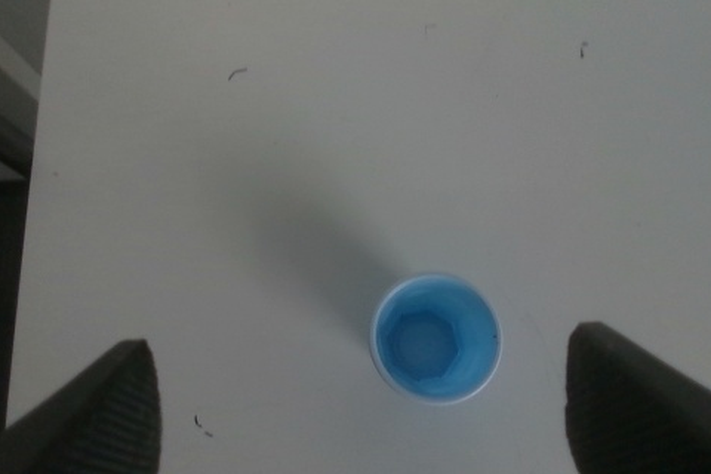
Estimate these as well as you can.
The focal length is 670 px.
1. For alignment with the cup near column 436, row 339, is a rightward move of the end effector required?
yes
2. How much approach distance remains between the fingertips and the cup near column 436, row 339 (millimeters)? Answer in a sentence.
The approach depth from the fingertips to the cup near column 436, row 339 is about 266 millimeters.
